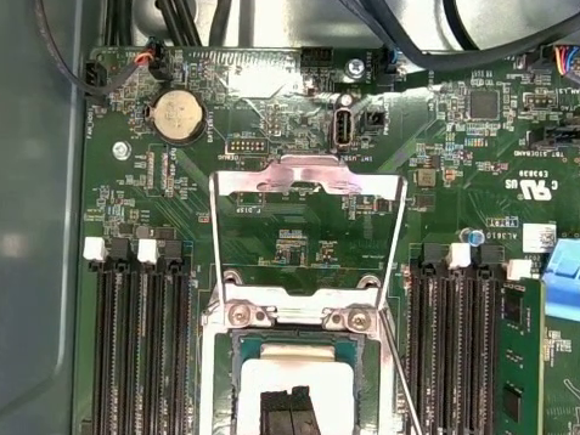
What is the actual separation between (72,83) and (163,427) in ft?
0.47

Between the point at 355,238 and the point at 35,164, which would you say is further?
the point at 355,238

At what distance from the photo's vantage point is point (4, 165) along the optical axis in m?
0.14

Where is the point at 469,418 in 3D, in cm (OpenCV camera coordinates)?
(6.9, 7.8, 19.0)

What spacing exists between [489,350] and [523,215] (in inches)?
2.15

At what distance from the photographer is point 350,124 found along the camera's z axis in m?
0.18

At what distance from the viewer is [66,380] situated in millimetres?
187

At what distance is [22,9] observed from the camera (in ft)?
0.49

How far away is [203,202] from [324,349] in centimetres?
7.5

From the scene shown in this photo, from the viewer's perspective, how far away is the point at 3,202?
0.469 feet

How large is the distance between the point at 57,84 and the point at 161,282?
0.09 meters

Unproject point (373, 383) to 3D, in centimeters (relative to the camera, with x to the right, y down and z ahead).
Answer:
(3.2, 6.5, 19.0)

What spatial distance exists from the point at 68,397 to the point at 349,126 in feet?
0.51

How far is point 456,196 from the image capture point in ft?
0.64

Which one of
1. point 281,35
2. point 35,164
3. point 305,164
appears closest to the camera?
point 35,164

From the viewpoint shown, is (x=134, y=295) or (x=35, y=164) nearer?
(x=35, y=164)

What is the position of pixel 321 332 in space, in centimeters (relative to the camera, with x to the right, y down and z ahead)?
(1.2, 4.4, 18.8)

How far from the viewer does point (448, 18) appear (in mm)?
207

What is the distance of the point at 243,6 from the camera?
21.2 cm

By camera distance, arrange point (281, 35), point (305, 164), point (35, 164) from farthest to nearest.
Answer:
point (281, 35)
point (305, 164)
point (35, 164)

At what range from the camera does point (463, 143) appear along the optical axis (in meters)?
0.20

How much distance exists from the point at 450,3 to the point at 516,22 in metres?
0.03
